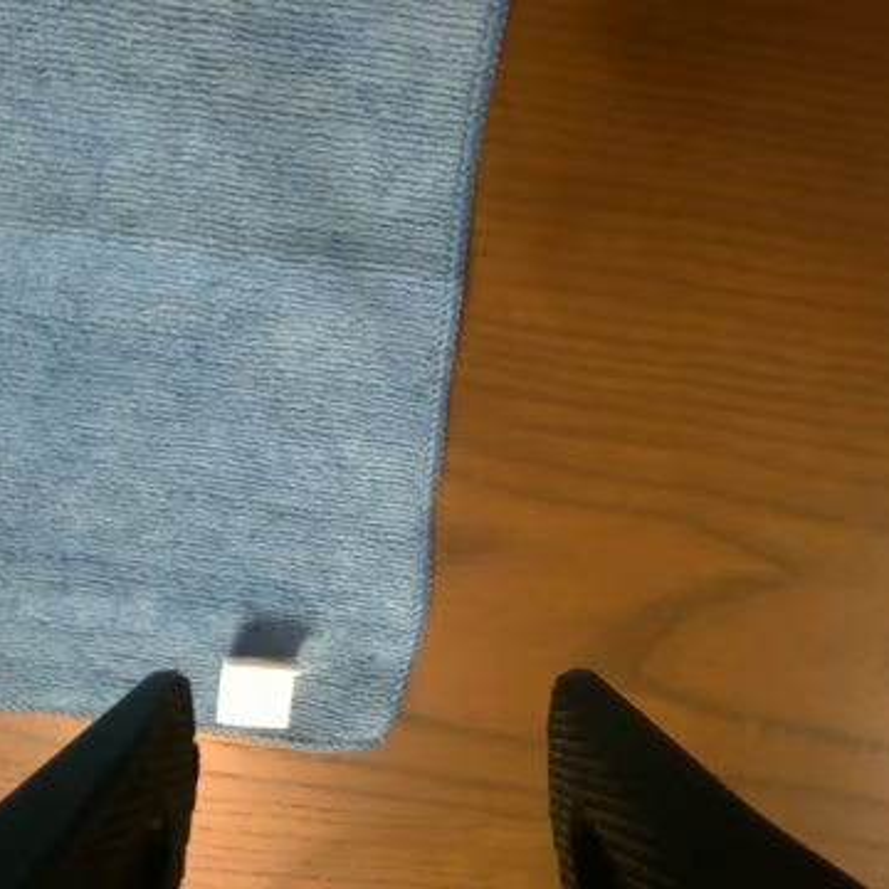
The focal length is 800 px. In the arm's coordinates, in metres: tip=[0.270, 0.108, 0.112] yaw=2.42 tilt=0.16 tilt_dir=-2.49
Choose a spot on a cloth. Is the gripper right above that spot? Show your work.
Cloth: pixel (20, 248)
Going straight down, the gripper lands at: (351, 447)
Error right in the image ≈ -0.082 m
Error up in the image ≈ 0.052 m
Image right, in the arm's axes = (cos(yaw), sin(yaw)) = (cos(2.42), sin(2.42)) = (-0.751, 0.661)
Image up, in the arm's axes = (-sin(yaw), cos(yaw)) = (-0.661, -0.751)
Move = error right * image right + error up * image up = -0.082 * (-0.751, 0.661) + 0.052 * (-0.661, -0.751) = (0.027, -0.093) m
Goal = tip + move = (0.270, 0.108) + (0.027, -0.093) = (0.297, 0.015) m
Distance to move = sqrt(0.027^2 + (-0.093)^2) = 0.097 m
Lined up (within 0.02 m)? 0.097 >= 0.02, so no
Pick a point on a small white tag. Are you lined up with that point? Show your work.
Small white tag: pixel (258, 680)
Going straight down, the gripper lands at: (351, 447)
Error right in the image ≈ -0.027 m
Error up in the image ≈ -0.072 m
Image right, in the arm's axes = (cos(yaw), sin(yaw)) = (cos(2.42), sin(2.42)) = (-0.751, 0.661)
Image up, in the arm's axes = (-sin(yaw), cos(yaw)) = (-0.661, -0.751)
Move = error right * image right + error up * image up = -0.027 * (-0.751, 0.661) + (-0.072) * (-0.661, -0.751) = (0.068, 0.036) m
Goal = tip + move = (0.270, 0.108) + (0.068, 0.036) = (0.338, 0.144) m
Distance to move = sqrt(0.068^2 + 0.036^2) = 0.077 m
Lined up (within 0.02 m)? 0.077 >= 0.02, so no
